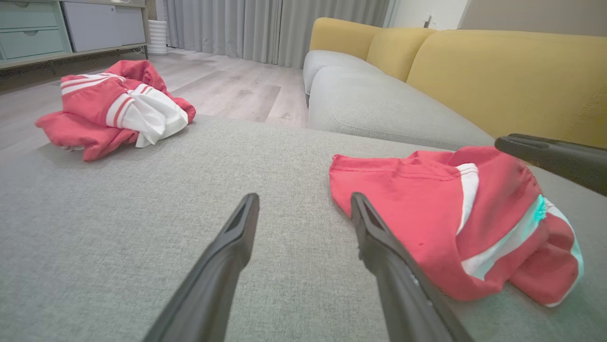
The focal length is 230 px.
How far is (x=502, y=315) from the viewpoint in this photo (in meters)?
0.169

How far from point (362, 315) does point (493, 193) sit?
0.151 metres

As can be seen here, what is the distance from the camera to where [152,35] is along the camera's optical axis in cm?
248.4

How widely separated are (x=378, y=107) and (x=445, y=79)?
2.210 ft

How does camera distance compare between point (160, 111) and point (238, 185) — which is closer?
point (238, 185)

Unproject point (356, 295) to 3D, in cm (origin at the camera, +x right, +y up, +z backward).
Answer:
(3.8, -8.3, -16.7)

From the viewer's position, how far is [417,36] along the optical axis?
4.892 ft

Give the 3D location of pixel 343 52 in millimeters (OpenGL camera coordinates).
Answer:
(435, 1428, -2543)

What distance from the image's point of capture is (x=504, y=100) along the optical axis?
2.483 ft

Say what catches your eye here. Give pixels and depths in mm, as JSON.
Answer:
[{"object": "garment", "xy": [401, 199], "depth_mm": 213}]

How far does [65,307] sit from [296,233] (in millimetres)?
160

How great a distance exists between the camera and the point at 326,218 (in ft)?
0.727

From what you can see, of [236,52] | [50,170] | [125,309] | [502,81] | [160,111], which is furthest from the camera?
[236,52]

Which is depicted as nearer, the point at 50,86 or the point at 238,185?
the point at 238,185

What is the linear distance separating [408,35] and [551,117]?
1.293 metres

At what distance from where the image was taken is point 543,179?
396 millimetres

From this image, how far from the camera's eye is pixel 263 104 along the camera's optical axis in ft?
5.667

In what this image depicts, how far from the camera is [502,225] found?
0.187m
